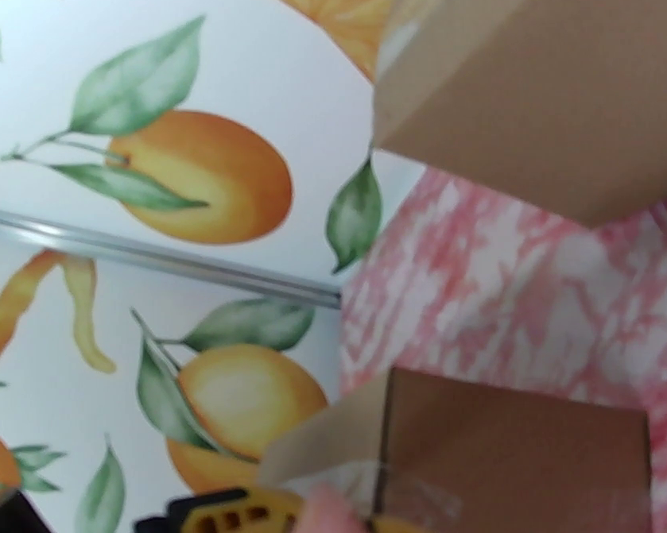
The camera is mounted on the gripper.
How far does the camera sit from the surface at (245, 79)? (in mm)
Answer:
582mm
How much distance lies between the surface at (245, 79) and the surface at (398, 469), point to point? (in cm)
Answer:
51.1cm
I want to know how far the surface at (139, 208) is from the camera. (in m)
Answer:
0.778m
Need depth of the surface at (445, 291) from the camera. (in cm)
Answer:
52.9cm
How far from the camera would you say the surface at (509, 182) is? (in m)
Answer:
0.287m
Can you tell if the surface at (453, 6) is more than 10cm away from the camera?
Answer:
yep
